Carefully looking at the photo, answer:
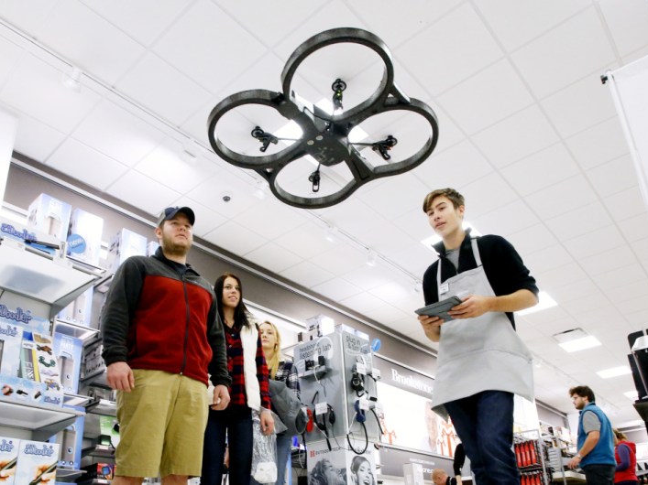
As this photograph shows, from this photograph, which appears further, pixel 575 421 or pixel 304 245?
pixel 575 421

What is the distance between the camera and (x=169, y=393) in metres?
2.02

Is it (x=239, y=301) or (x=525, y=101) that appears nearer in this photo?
(x=239, y=301)

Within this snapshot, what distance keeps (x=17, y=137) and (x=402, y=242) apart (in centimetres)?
417

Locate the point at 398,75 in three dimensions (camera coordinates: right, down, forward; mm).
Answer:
(595, -1342, 4296)

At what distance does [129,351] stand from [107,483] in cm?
182

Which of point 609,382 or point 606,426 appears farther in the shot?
point 609,382

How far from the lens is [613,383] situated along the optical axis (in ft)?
41.3

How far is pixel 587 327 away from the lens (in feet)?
30.4

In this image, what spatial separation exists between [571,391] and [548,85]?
303 centimetres

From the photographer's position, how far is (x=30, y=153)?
15.9 feet

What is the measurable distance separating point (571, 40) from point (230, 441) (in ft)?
12.3

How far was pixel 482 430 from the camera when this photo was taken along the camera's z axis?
1.66 m

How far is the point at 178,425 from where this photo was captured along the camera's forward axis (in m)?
2.03

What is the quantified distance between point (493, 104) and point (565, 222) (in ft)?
7.86

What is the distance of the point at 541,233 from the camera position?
649 cm

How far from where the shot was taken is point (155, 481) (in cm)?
321

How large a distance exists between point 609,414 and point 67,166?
51.5 feet

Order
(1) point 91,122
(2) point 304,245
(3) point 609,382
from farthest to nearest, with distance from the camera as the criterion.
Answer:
(3) point 609,382
(2) point 304,245
(1) point 91,122

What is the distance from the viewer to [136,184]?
17.4 feet

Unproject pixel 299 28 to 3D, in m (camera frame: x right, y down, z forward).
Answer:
(-0.18, -1.54, 3.86)

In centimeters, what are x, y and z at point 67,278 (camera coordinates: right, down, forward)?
(-151, 21, 318)

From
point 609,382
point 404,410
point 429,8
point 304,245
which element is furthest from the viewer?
point 609,382
